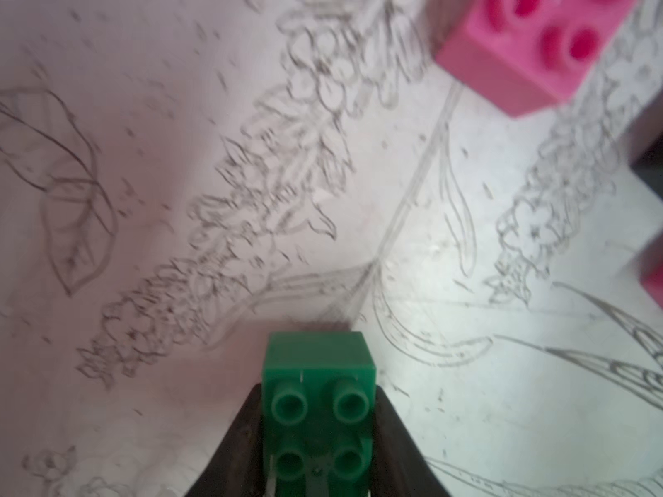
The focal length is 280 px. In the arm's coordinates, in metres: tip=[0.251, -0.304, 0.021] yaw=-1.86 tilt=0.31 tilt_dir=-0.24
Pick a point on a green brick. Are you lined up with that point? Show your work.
Green brick: pixel (319, 370)
Where the gripper would land: (319, 401)
Error right in the image: about 0.000 m
Error up in the image: about 0.022 m
Image right, in the arm's axes = (cos(yaw), sin(yaw)) = (cos(-1.86), sin(-1.86)) = (-0.285, -0.958)
Image up, in the arm's axes = (-sin(yaw), cos(yaw)) = (0.958, -0.285)
Move = error right * image right + error up * image up = 0.000 * (-0.285, -0.958) + 0.022 * (0.958, -0.285) = (0.021, -0.006) m
Target = tip + move = (0.251, -0.304) + (0.021, -0.006) = (0.272, -0.310) m
Length of the move = sqrt(0.021^2 + (-0.006)^2) = 0.022 m
Lined up (within 0.02 m)? 0.022 >= 0.02, so no
